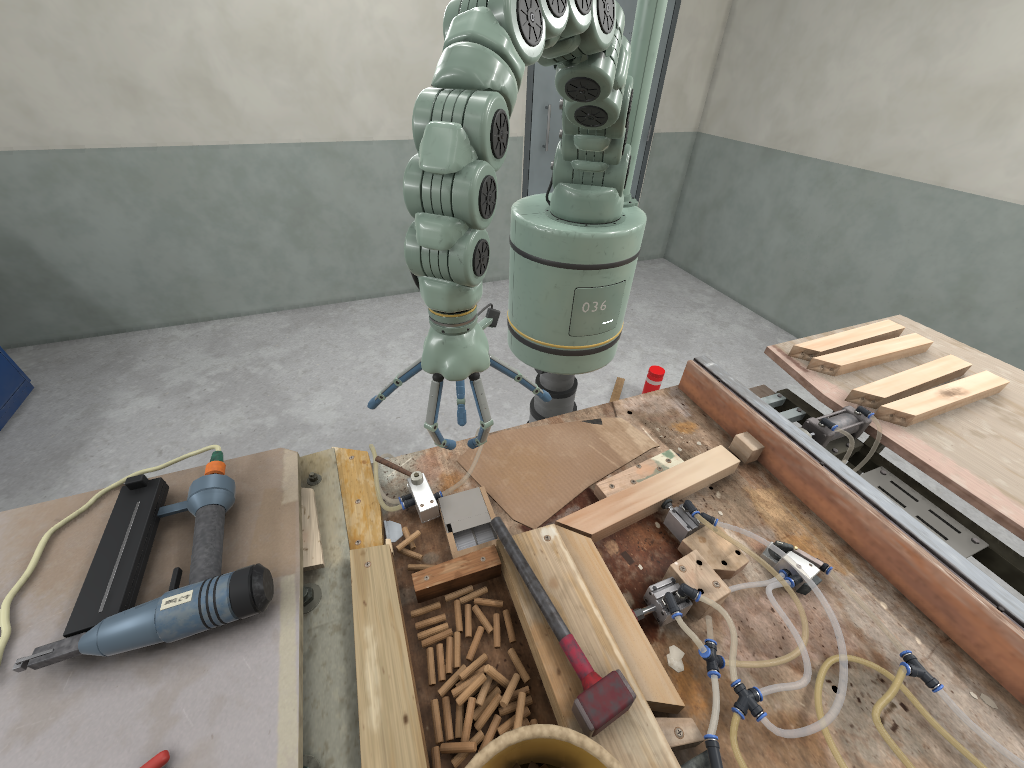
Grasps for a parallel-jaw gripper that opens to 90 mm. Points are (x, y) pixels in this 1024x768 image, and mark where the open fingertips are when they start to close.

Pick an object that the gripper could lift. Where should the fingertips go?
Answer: [[738, 739], [739, 673]]

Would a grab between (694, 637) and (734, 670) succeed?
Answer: Yes

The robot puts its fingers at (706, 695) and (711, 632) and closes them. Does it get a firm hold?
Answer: Yes

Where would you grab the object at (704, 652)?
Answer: [[691, 670], [725, 651]]

